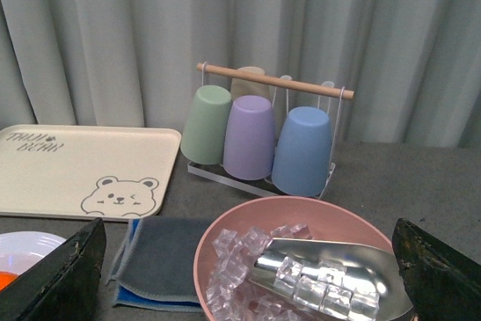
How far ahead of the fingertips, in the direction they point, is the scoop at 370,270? 14.2 centimeters
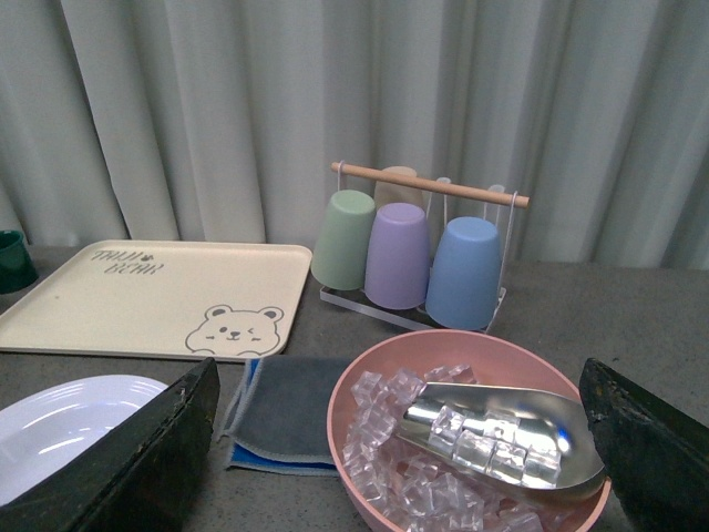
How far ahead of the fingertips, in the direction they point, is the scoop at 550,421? 14.4 centimeters
